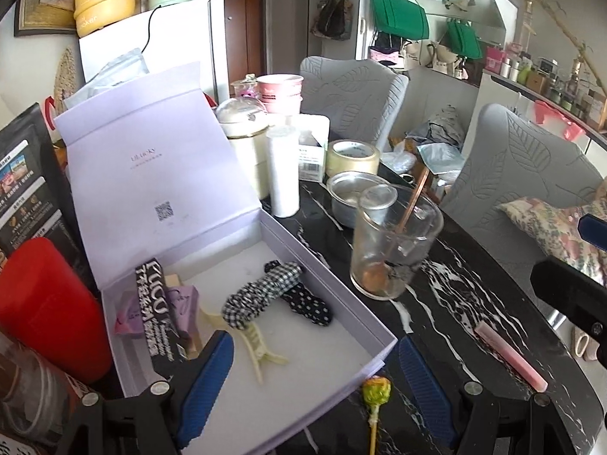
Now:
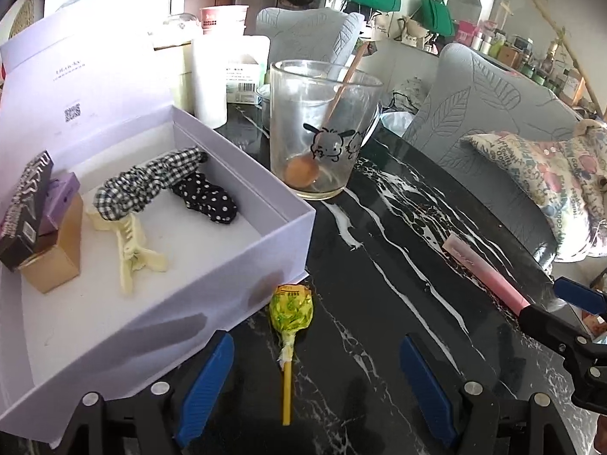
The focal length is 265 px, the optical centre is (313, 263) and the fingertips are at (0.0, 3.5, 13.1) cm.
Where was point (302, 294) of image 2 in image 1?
[385, 384]
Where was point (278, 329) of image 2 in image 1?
[368, 403]
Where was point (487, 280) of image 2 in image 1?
[505, 354]
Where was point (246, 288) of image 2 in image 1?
[354, 384]
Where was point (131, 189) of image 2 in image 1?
[252, 305]
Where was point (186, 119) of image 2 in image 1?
[274, 223]
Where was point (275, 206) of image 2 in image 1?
[367, 325]
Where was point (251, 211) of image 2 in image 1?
[344, 319]
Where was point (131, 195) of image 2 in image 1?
[253, 309]
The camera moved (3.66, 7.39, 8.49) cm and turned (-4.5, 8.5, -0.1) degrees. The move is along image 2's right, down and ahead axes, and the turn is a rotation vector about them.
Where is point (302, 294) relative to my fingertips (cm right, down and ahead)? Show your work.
Match in image 1: (385, 384)
Lens distortion: too large to triangulate
Estimated depth ≈ 14.2 cm
Right of the camera = (x - centre x) × depth / focal length = (302 - 313) × 14.2 / 265 = -0.6 cm
Down from the camera = (y - centre y) × depth / focal length = (294 - 263) × 14.2 / 265 = 1.7 cm
Offset = (right, down, depth) - fingertips = (-0.6, 1.7, 14.2) - (0.0, 3.5, 13.1) = (-0.6, -1.8, 1.1) cm
Between the fingers? no
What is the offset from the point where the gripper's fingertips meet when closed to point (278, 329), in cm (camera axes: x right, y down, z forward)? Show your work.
Match in image 1: (368, 403)
Lens distortion: too large to triangulate
Estimated depth ≈ 14.1 cm
Right of the camera = (x - centre x) × depth / focal length = (278 - 313) × 14.1 / 265 = -1.9 cm
Down from the camera = (y - centre y) × depth / focal length = (329 - 263) × 14.1 / 265 = 3.5 cm
Offset = (right, down, depth) - fingertips = (-1.9, 3.5, 14.1) - (0.0, 3.5, 13.1) = (-1.9, 0.0, 1.0) cm
Between the fingers? maybe
